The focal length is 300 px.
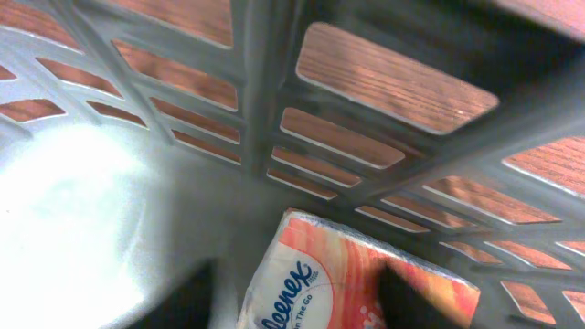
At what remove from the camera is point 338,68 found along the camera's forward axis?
173mm

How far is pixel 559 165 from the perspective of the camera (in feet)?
0.575

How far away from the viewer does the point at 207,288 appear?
8.0 cm

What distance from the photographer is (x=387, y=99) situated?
17.3cm

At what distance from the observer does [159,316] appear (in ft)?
0.196

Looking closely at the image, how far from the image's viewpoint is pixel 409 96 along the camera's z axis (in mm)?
175

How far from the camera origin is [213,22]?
0.165 m
